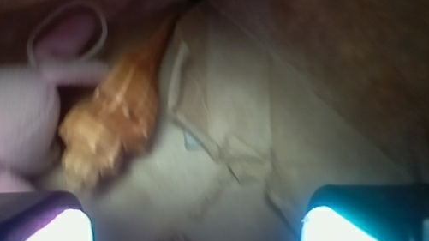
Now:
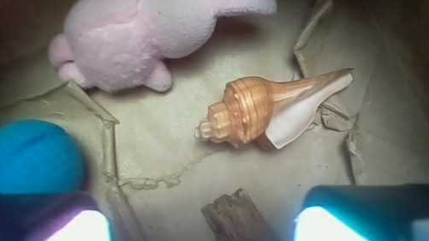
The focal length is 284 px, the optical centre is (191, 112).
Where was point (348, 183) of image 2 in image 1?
[290, 234]
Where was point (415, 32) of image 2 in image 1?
[298, 32]
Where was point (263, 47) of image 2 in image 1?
hidden
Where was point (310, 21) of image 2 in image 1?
[173, 74]
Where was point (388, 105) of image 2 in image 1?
[300, 125]
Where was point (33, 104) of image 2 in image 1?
out of view
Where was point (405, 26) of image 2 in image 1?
[284, 30]
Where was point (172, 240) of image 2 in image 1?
out of view
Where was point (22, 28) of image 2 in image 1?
out of view
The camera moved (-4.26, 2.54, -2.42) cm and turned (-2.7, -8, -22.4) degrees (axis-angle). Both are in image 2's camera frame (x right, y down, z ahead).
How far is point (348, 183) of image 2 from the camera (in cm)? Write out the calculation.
Same point in image 1: (290, 234)
Lens distortion: too large to triangulate
Depth ~ 13.6 cm
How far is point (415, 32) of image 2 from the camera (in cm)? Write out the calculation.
Same point in image 1: (298, 32)
Lens distortion: too large to triangulate
Depth ~ 13.9 cm
